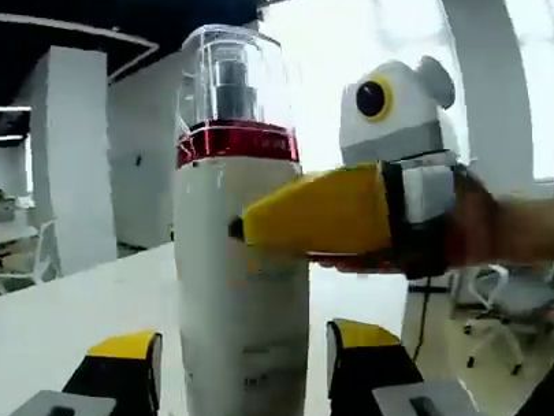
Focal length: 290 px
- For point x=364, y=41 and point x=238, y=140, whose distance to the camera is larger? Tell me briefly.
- Of the two, point x=364, y=41 and point x=238, y=140, the farther is point x=364, y=41.
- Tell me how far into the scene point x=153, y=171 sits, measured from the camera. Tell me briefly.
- Point x=153, y=171 sits 3.36 m from the camera.
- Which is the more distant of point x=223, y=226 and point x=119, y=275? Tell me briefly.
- Of point x=223, y=226 and point x=119, y=275, the more distant from the viewpoint is point x=119, y=275.
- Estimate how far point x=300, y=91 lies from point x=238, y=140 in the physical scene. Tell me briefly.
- Straight-line distance, point x=238, y=140 to point x=300, y=91: 2.62 m.
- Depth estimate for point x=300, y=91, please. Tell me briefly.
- In this image, the depth of point x=300, y=91 is roughly 2.48 m.
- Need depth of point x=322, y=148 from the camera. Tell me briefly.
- The z-distance from the camera to point x=322, y=148 is 2.51 m.
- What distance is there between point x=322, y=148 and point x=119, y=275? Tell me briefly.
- A string stretched from point x=322, y=148 to point x=119, y=275 would measure 1.98 m.
